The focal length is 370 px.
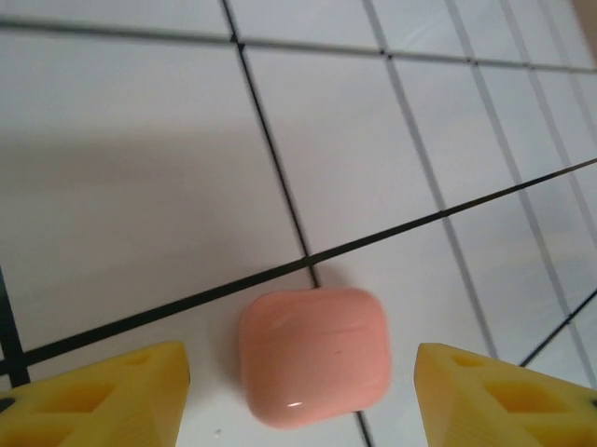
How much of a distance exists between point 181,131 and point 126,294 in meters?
0.06

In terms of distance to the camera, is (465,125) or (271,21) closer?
(271,21)

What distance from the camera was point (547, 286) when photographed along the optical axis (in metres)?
0.26

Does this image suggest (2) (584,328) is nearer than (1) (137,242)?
No

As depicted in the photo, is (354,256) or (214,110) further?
(354,256)

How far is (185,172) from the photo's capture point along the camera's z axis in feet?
0.44

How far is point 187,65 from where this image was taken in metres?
0.14

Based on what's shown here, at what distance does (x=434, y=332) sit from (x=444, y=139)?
120 mm

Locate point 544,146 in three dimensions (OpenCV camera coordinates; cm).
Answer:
(20.9, -6.7, 30.8)

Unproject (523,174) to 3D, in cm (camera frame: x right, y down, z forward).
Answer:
(17.1, -3.8, 27.5)

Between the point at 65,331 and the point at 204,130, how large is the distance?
0.08 metres

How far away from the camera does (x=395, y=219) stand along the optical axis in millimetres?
188

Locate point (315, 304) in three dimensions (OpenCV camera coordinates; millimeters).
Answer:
(7, 27, 127)

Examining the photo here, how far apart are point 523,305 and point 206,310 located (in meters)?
0.21

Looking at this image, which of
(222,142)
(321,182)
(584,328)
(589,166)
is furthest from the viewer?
(589,166)

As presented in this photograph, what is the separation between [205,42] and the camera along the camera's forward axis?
15.2 cm

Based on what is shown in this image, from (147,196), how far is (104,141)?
0.074 feet

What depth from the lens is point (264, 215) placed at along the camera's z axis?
14.7 centimetres

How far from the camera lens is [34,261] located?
0.10 m

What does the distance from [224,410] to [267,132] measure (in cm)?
10.8

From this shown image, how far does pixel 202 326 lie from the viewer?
4.90 inches

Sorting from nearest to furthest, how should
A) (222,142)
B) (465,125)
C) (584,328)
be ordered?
(222,142) < (465,125) < (584,328)

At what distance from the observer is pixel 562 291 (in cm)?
26.4
